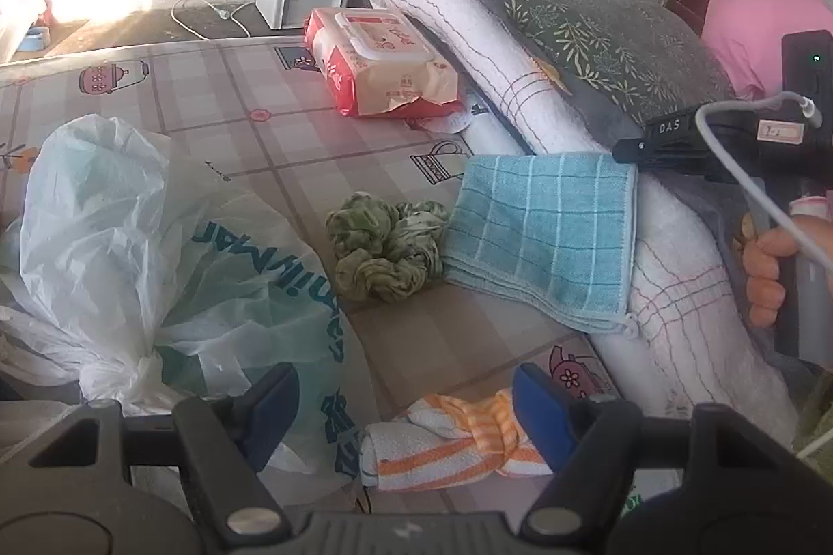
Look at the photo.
Query: Determine whether the blue checked towel is narrower than 75 mm.
Result: no
Query: At what distance from the camera does the knotted orange-striped white cloth appear (mm)?
Result: Maybe 235 mm.
Query: What distance separates the blue checked towel from the camera (mm)?
Result: About 382 mm.
